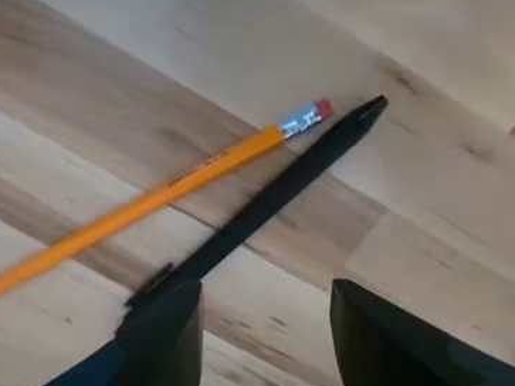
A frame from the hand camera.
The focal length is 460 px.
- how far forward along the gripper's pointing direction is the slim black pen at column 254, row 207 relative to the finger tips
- 7.2 cm
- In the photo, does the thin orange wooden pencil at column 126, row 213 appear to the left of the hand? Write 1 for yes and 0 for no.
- 1
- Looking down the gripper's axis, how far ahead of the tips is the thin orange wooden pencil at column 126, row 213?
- 7.8 cm
